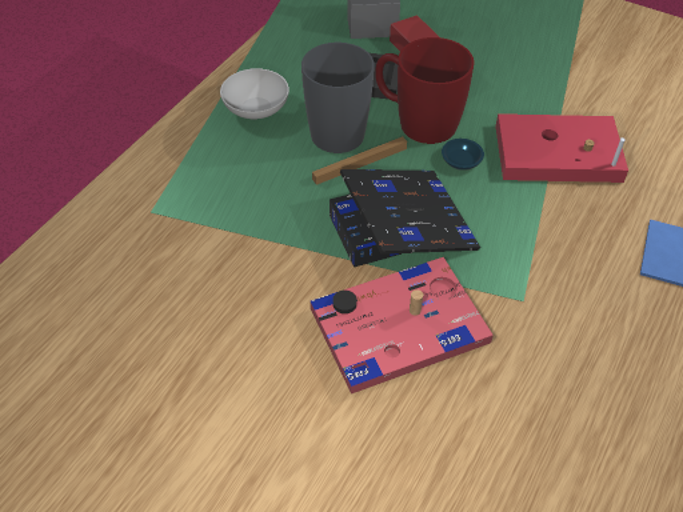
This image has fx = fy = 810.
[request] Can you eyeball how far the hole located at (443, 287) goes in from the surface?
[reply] around 0.006 meters
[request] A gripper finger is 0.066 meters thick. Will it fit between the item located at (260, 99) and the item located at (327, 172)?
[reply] yep
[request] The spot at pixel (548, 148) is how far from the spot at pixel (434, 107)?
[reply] around 0.149 meters
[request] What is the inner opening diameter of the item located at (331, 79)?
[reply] around 0.080 meters
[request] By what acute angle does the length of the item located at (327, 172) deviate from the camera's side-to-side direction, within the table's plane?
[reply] around 29 deg
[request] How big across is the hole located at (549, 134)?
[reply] around 0.020 meters
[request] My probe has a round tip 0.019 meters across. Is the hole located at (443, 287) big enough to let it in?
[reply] yep
